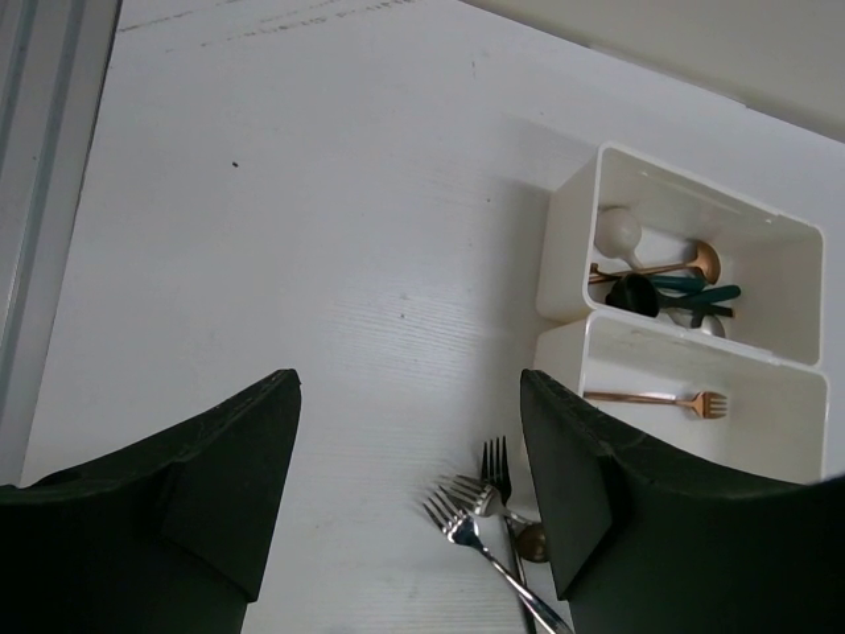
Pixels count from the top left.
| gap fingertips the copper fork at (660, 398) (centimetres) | 42.9 |
